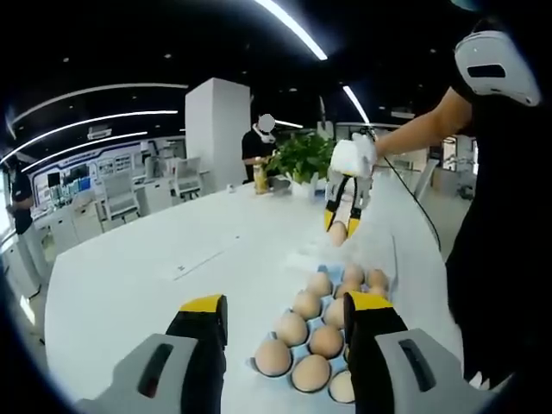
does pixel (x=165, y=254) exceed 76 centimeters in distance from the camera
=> nope
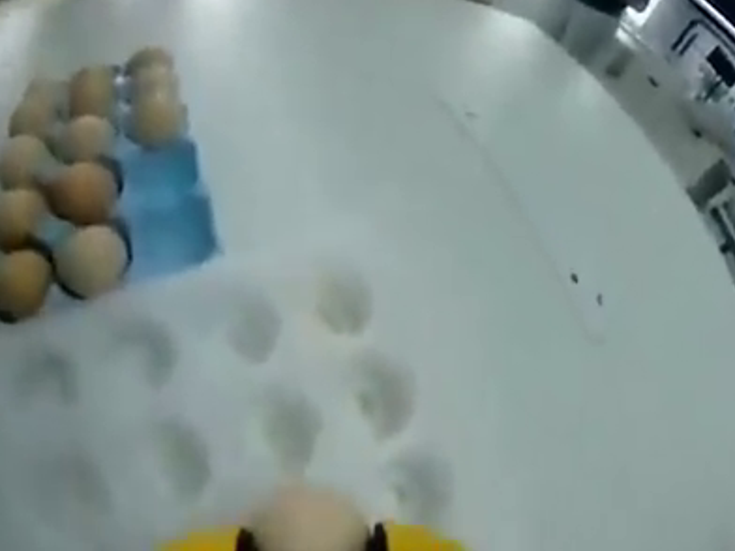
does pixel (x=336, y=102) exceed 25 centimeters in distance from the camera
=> yep
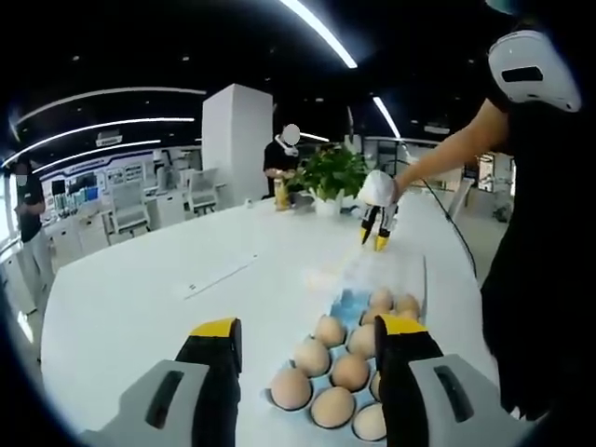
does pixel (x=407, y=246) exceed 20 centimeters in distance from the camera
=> yep
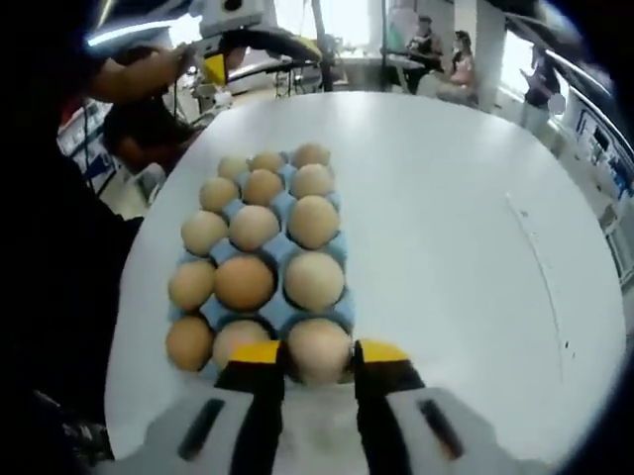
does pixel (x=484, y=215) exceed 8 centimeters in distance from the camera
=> yep
